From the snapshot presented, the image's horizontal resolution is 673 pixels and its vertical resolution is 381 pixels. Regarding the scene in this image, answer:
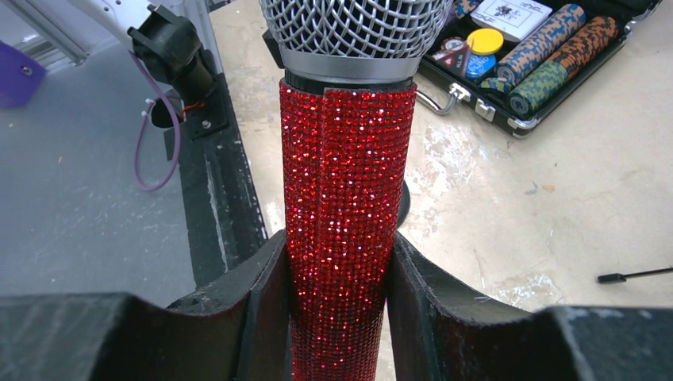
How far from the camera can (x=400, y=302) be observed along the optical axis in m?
0.099

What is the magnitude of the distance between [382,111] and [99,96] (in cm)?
78.8

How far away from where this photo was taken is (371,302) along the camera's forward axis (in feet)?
0.369

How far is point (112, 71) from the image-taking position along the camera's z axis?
2.295 ft

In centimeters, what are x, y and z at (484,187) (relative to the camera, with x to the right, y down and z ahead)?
(17.9, -1.0, 43.5)

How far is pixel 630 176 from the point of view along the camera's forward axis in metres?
0.401

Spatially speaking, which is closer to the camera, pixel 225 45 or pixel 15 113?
pixel 225 45

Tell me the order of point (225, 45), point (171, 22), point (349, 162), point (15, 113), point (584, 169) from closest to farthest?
point (349, 162), point (584, 169), point (171, 22), point (225, 45), point (15, 113)

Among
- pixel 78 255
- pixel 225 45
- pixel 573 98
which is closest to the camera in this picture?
pixel 573 98

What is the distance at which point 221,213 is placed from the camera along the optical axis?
19.69 inches

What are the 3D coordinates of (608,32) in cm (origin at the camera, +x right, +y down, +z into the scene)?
(34.2, -21.0, 43.8)

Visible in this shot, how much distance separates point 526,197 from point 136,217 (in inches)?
21.91

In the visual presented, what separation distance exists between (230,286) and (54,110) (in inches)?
33.27

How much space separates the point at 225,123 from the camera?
0.567m

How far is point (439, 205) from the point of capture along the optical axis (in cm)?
43.9

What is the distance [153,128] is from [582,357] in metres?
0.684

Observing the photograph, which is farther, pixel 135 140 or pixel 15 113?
pixel 15 113

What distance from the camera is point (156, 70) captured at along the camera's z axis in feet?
1.659

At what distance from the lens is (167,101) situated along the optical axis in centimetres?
49.3

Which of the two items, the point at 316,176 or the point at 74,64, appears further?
the point at 74,64

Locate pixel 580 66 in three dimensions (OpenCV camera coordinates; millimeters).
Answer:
(305, -165, 436)

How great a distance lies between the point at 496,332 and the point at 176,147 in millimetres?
506

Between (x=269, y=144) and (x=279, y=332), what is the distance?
464 millimetres
